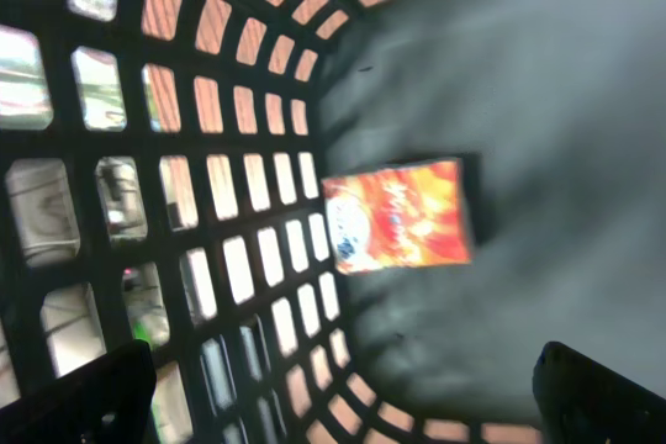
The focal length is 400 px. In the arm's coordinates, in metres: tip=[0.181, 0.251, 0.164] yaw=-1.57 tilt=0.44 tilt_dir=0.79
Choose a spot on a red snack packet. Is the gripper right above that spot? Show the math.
Red snack packet: at (396, 222)
Going straight down, the gripper lands at: (413, 255)
Offset right in the image ≈ -0.009 m
Offset up in the image ≈ 0.016 m
Image right, in the arm's axes = (cos(yaw), sin(yaw)) = (cos(-1.57), sin(-1.57)) = (0.001, -1.000)
Image up, in the arm's axes = (-sin(yaw), cos(yaw)) = (1.000, 0.001)
Move = offset right · image right + offset up · image up = -0.009 · (0.001, -1.000) + 0.016 · (1.000, 0.001) = (0.016, 0.009) m
Goal = tip + move = (0.181, 0.251) + (0.016, 0.009) = (0.197, 0.260) m
Length of the move = √(0.016² + 0.009²) = 0.018 m
Lined up (within 0.02 m)? 0.018 < 0.02, so yes
